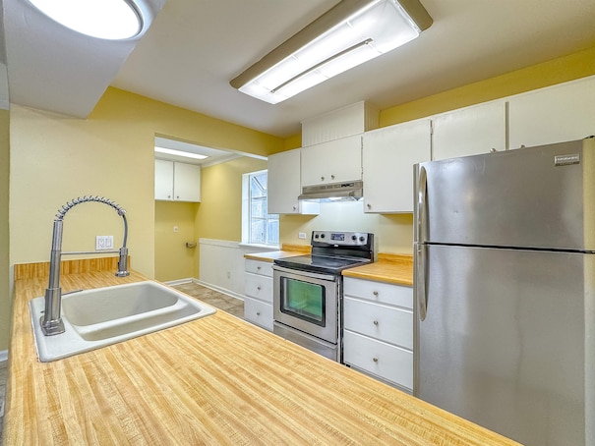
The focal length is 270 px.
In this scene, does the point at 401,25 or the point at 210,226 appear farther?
the point at 210,226

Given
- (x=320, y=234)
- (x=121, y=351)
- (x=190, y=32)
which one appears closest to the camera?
(x=121, y=351)

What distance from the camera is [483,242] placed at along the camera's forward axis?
4.47 ft

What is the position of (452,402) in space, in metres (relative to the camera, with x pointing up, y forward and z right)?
(-0.96, 1.46, 0.83)

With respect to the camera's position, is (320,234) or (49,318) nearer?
(49,318)

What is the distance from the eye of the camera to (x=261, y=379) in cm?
67

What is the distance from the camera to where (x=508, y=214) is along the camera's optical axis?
129 centimetres

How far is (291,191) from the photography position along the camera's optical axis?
301 centimetres

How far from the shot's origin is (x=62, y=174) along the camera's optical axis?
6.28 ft

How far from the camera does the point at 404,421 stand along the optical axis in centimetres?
54

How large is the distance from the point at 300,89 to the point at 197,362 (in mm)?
1850

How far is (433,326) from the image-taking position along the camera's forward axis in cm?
152

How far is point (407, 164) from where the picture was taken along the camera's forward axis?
210 cm

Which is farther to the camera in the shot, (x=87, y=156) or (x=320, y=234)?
(x=320, y=234)

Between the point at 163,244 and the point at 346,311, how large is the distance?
3945mm

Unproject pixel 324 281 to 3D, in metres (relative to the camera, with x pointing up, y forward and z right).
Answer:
(-0.47, 2.21, 0.22)

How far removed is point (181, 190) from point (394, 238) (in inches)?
151

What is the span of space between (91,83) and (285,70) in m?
1.09

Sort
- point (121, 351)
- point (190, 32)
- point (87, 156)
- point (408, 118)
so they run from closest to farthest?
point (121, 351)
point (190, 32)
point (87, 156)
point (408, 118)

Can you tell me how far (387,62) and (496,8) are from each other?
60 cm

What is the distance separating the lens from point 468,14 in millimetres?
1385

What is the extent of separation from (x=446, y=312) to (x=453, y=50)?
158 cm

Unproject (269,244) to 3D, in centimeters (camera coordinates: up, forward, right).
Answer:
(-31, 405, -41)
